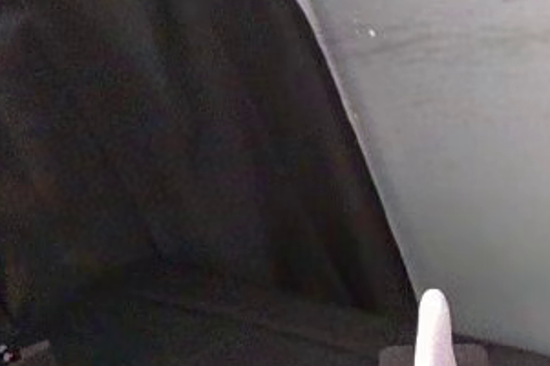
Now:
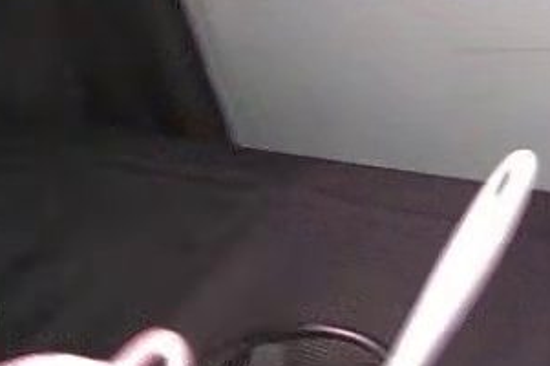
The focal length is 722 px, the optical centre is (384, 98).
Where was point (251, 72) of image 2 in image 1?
[428, 222]
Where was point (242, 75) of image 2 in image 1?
[419, 225]
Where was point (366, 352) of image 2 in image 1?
out of view
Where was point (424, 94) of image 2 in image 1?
out of view
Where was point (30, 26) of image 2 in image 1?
[223, 183]
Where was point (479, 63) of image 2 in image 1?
out of view
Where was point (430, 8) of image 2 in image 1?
out of view
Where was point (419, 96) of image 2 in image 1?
out of view
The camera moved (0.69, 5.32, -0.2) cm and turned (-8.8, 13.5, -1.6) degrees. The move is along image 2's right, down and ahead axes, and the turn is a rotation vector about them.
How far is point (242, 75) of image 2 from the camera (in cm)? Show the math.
In image 1: (419, 225)
Lens distortion: small
Corrected for the turn = (419, 225) rotated by (8.8, -13.5, 1.6) degrees = (246, 112)
Parallax in y = 112 − 75 = 37 px
Pixels from centre = 112 − 98 = 14 px
Depth = (focal length × move down − pixels from centre × move ahead) ÷ parallax = (722 × 5.32 − 14 × (-0.2)) ÷ 37 = (3841.04 − (-2.8)) ÷ 37 = 3843.84 ÷ 37 = 103.9 cm
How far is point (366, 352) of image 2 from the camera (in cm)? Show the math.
In image 1: out of view, so can't triangulate
Estimated depth ≈ 25.4 cm
